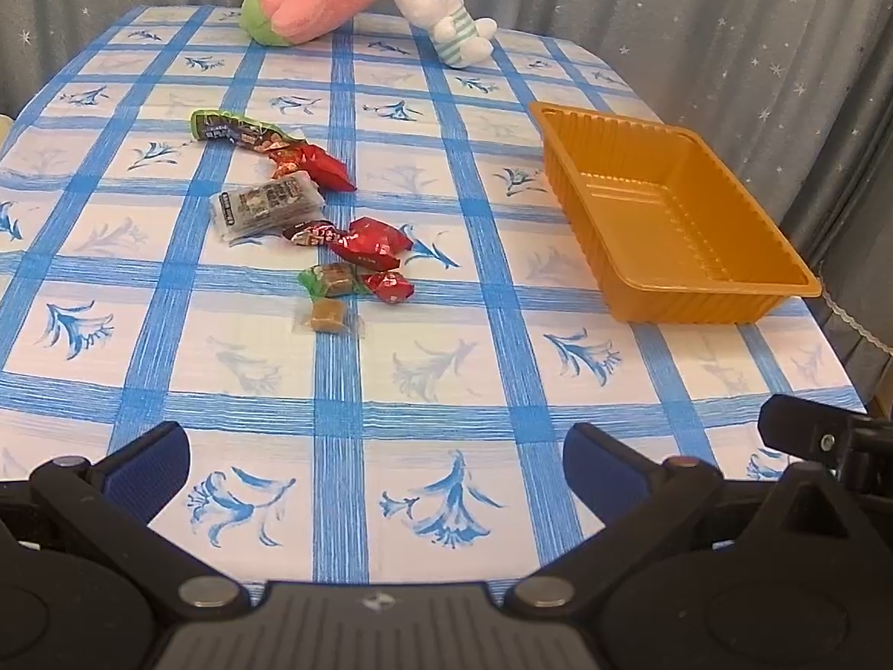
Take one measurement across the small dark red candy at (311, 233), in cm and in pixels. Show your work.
Real size ~ 4.0 cm
Edge pixels: (286, 238), (339, 229)
Apparent size = sqrt((339 - 286)**2 + (238 - 229)**2) = 54 px
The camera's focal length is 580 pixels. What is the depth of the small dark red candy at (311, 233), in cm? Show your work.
Distance from the camera = focal length * real size / apparent size = 580 * 4.0 / 54 = 43.0 cm
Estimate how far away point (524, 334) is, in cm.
39.0
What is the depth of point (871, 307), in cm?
102.7
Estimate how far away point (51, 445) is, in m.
0.279
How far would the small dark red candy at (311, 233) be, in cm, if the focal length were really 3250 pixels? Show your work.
Distance from the camera = focal length * real size / apparent size = 3250 * 4.0 / 54 = 240.7 cm
